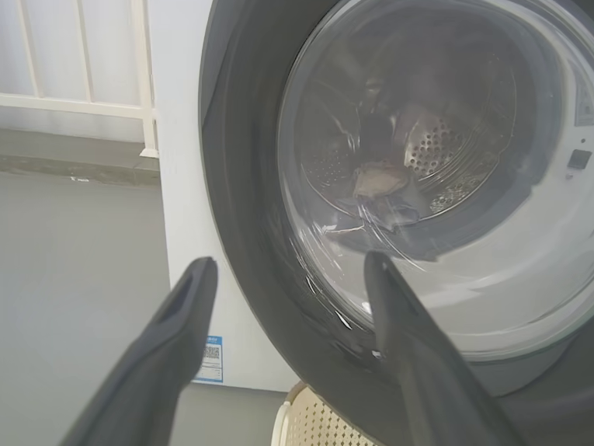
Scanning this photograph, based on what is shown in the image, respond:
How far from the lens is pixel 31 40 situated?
113.6 cm

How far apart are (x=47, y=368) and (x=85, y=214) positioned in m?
0.572

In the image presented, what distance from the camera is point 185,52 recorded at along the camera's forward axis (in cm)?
37.8

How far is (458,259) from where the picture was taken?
1.656 feet

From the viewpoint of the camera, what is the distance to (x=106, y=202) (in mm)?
1177

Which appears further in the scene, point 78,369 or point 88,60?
point 88,60

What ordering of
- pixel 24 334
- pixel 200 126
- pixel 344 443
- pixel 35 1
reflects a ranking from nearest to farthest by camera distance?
1. pixel 200 126
2. pixel 344 443
3. pixel 24 334
4. pixel 35 1

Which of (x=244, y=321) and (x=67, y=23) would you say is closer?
(x=244, y=321)

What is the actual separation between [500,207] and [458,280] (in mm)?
109

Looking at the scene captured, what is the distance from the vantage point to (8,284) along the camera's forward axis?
825mm

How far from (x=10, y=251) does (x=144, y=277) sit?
362 mm

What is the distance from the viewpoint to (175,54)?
0.380 meters

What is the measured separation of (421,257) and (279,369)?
273mm

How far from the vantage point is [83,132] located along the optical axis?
4.472 ft

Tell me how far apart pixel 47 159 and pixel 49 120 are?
0.616 ft

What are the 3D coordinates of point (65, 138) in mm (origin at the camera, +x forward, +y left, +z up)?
(1386, 862, 313)

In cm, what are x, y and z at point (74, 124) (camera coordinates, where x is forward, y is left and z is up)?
(134.8, 80.6, 35.5)

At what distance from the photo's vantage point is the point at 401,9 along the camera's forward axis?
362mm

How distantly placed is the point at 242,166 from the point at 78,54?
1090mm

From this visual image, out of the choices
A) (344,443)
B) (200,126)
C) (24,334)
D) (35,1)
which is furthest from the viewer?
(35,1)

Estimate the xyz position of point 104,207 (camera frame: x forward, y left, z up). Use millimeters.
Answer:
(1144, 581, 45)

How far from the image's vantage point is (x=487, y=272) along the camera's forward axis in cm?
49.5

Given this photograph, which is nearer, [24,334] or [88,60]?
[24,334]
